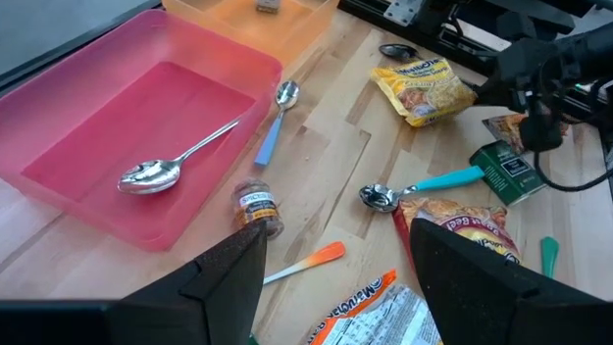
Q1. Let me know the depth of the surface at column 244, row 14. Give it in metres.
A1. Approximately 0.545 metres

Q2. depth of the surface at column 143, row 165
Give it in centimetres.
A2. Approximately 31.5 centimetres

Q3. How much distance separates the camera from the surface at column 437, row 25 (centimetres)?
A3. Approximately 58.6 centimetres

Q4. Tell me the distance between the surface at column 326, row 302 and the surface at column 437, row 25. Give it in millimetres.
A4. Approximately 539 millimetres

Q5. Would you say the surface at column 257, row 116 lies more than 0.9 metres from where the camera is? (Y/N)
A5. N

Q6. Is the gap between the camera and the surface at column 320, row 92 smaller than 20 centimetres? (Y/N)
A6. N

